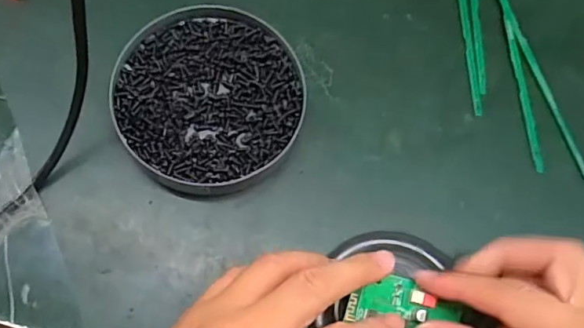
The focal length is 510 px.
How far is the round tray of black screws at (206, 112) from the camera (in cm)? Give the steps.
Edges: (109, 100), (305, 100)
Actual size: about 11.9 cm
Size in the image = 305 - 109 = 196 px
Distance = focal length * actual size / size in the image = 510 * 11.9 / 196 = 31.0 cm
